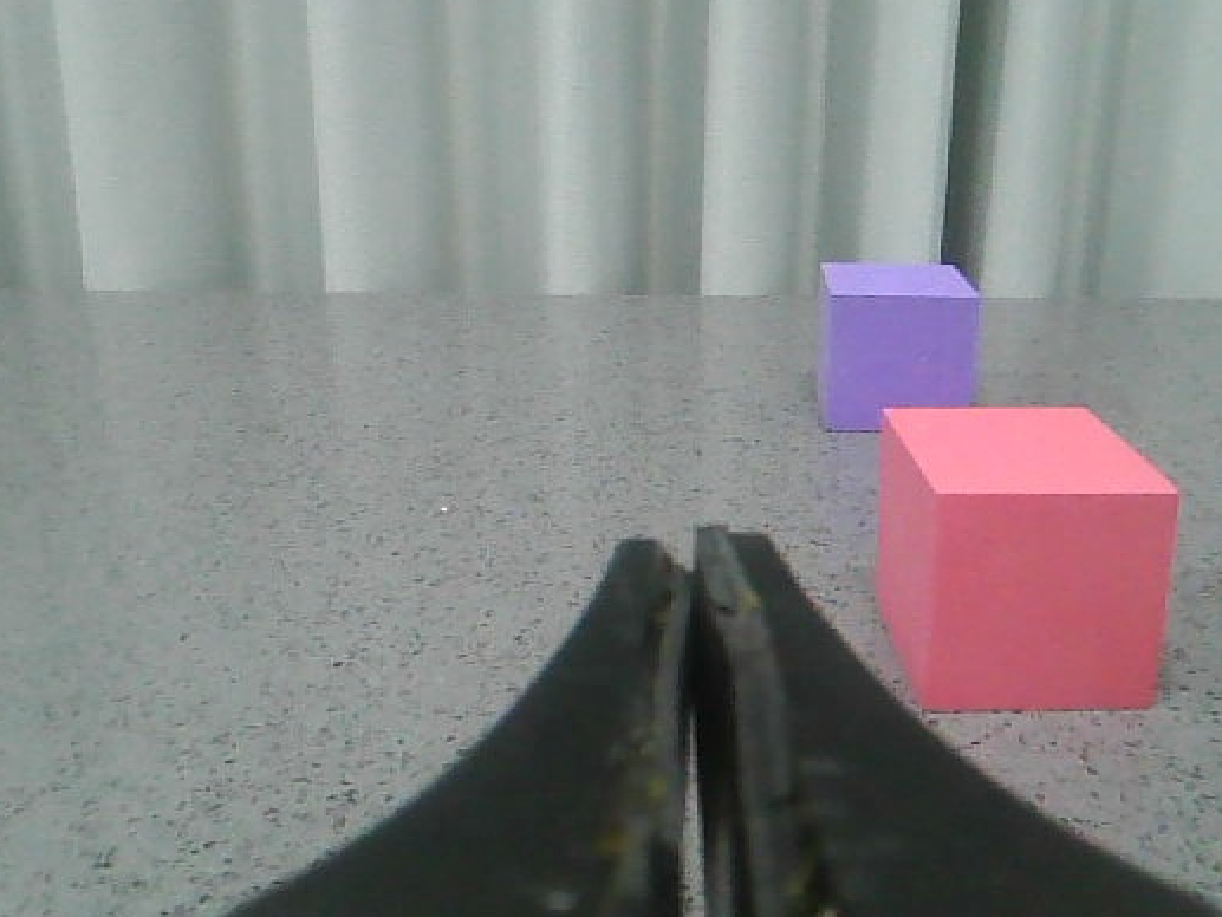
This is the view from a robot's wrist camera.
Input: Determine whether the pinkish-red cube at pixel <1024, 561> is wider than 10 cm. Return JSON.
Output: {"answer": false}
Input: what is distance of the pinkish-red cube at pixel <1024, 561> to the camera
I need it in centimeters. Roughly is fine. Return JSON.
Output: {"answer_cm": 28}
